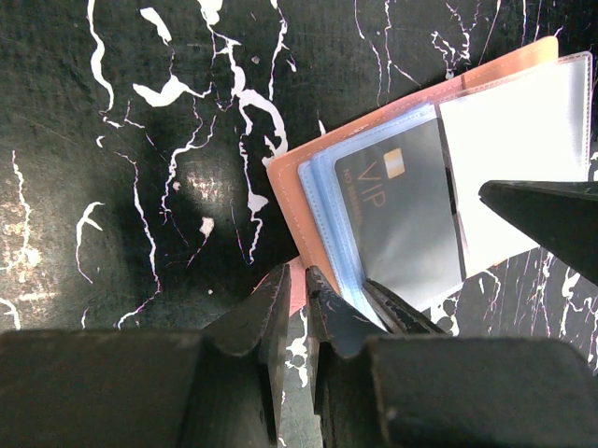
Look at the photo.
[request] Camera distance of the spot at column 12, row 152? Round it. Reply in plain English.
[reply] The depth of the spot at column 12, row 152 is 0.11 metres.
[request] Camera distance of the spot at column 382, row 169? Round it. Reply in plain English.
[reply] The depth of the spot at column 382, row 169 is 0.15 metres.
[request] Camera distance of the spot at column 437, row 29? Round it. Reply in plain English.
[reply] The depth of the spot at column 437, row 29 is 0.16 metres.
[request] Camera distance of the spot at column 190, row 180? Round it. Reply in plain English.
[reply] The depth of the spot at column 190, row 180 is 0.13 metres.
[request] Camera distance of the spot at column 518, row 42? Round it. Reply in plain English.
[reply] The depth of the spot at column 518, row 42 is 0.19 metres.
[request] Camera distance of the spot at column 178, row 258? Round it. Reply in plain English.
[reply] The depth of the spot at column 178, row 258 is 0.13 metres.
